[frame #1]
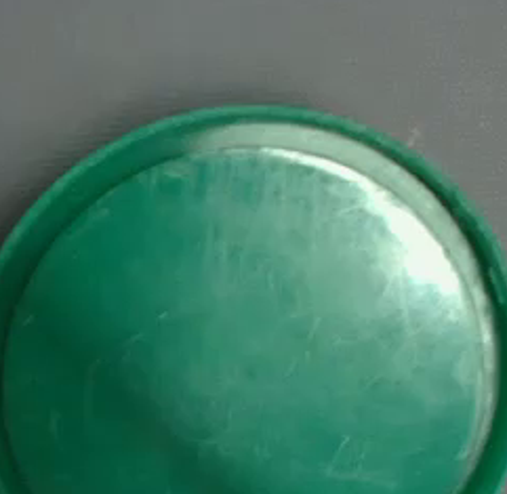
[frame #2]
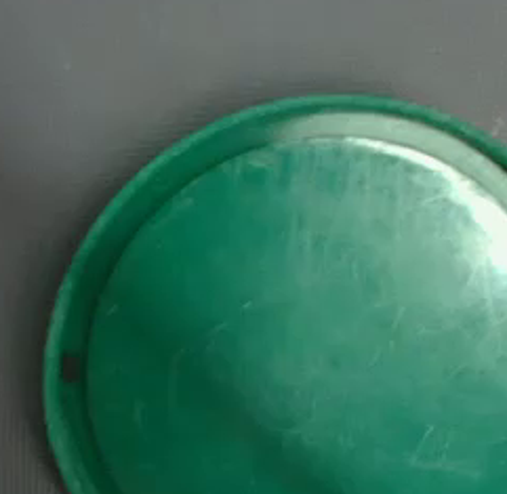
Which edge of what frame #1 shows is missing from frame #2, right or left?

right

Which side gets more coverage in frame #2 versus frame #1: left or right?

left

